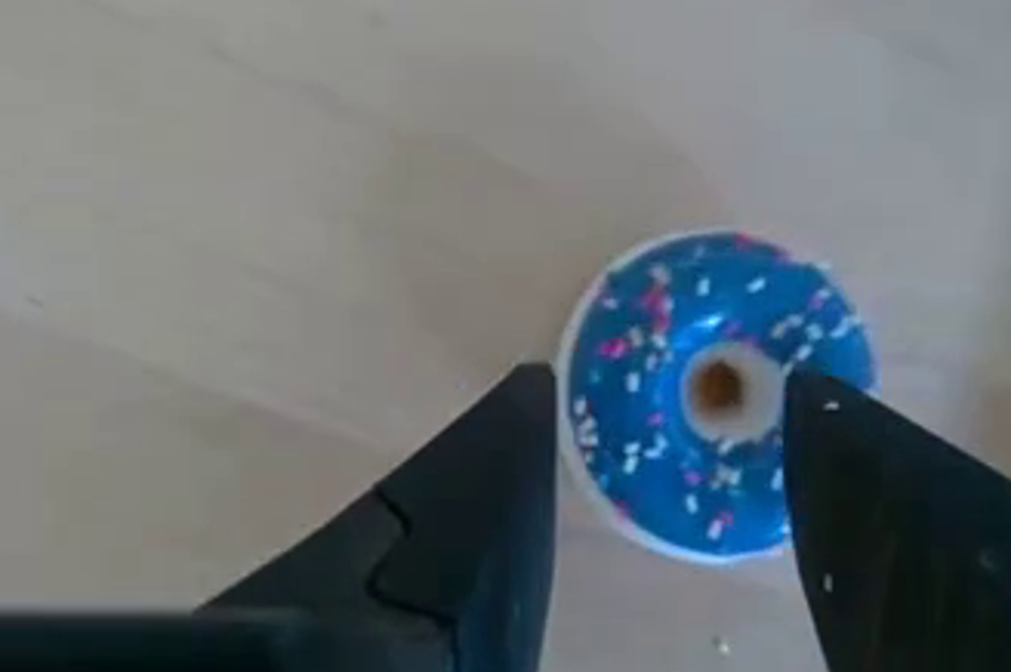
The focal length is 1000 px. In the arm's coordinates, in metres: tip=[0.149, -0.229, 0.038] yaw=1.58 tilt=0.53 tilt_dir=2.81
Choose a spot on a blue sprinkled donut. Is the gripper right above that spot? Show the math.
Blue sprinkled donut: at (713, 312)
Where the gripper would land: (641, 430)
Offset right in the picture ≈ 0.009 m
Offset up in the picture ≈ 0.016 m
Picture right, in the arm's axes = (cos(yaw), sin(yaw)) = (cos(1.58), sin(1.58)) = (-0.009, 1.000)
Picture up, in the arm's axes = (-sin(yaw), cos(yaw)) = (-1.000, -0.009)
Move = offset right × picture right + offset up × picture up = 0.009 × (-0.009, 1.000) + 0.016 × (-1.000, -0.009) = (-0.016, 0.009) m
Goal = tip + move = (0.149, -0.229) + (-0.016, 0.009) = (0.133, -0.220) m
Distance to move = √((-0.016)² + 0.009²) = 0.018 m
Lined up (within 0.02 m)? 0.018 < 0.02, so yes
